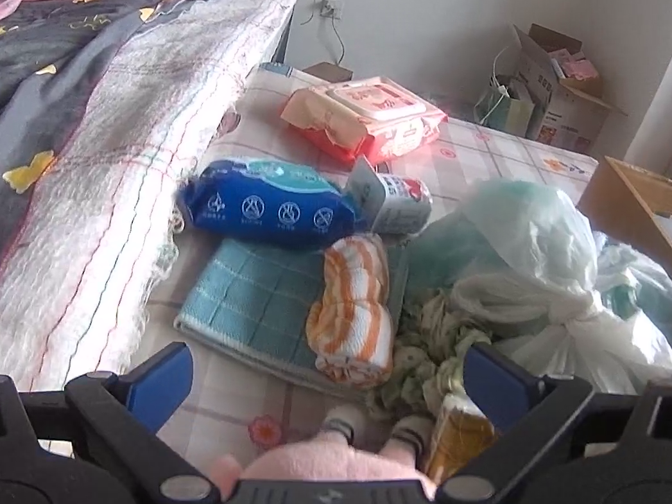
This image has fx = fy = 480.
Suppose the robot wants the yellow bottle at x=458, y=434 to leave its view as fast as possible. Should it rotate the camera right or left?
left
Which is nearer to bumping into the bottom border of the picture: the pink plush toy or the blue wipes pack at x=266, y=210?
the pink plush toy
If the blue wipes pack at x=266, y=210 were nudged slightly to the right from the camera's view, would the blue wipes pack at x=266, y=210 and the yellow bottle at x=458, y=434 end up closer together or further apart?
closer together
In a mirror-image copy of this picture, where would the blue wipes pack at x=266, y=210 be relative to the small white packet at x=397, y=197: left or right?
right
